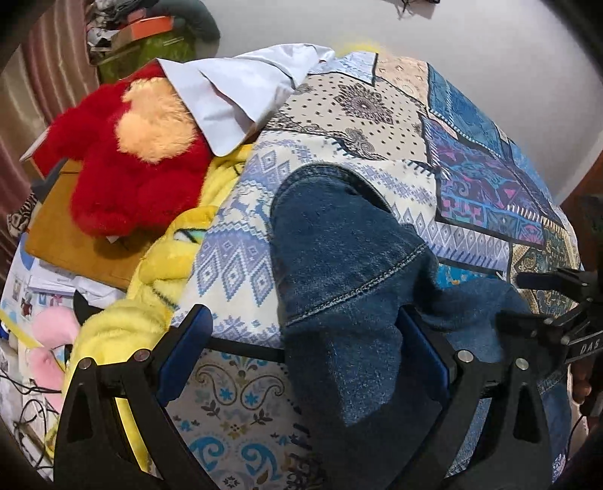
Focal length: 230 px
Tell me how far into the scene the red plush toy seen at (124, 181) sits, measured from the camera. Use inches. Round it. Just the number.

7

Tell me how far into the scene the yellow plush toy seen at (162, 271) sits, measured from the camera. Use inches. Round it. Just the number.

6

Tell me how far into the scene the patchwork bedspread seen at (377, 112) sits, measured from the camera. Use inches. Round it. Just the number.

12

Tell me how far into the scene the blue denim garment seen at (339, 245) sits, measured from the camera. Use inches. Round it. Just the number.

4

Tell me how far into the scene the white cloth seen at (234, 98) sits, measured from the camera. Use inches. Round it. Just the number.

10

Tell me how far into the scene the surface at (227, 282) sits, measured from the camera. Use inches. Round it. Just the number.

5

